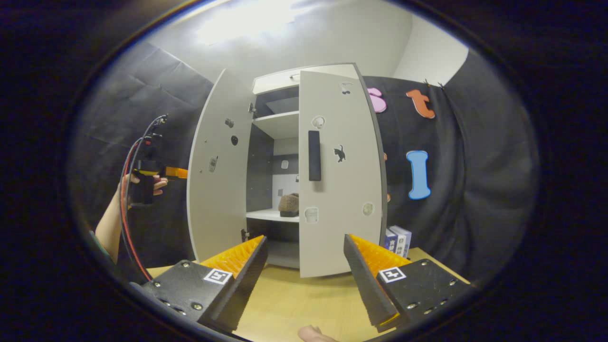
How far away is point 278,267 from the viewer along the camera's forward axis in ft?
2.081

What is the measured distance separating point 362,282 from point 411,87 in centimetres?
130.2

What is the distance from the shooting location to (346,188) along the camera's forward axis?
16.48 inches

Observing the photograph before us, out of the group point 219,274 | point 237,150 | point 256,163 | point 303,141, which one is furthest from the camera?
point 256,163

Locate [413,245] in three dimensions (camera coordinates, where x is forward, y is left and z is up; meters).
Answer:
(0.676, -0.682, -0.508)

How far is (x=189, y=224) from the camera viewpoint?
292mm

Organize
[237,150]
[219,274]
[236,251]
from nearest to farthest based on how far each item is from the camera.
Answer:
[219,274], [236,251], [237,150]

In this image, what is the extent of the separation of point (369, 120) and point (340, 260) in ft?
1.725

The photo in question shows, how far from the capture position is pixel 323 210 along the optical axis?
1.312 feet

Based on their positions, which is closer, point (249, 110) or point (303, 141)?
point (303, 141)

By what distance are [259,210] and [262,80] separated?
2.447 ft

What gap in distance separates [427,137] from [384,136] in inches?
12.46

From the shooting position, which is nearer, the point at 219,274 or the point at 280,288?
the point at 219,274

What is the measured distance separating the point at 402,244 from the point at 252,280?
524 millimetres

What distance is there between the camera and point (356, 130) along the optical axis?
0.450 meters

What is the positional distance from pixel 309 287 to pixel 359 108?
81.7cm

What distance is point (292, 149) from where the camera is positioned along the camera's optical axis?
836mm

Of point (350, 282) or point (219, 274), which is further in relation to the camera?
point (350, 282)

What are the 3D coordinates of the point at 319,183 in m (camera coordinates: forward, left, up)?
(0.409, -0.041, -0.026)

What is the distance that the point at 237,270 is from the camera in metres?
0.078

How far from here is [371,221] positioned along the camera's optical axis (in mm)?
414

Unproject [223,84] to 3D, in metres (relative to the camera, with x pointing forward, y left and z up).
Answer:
(0.389, 0.283, 0.356)

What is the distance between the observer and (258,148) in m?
0.694
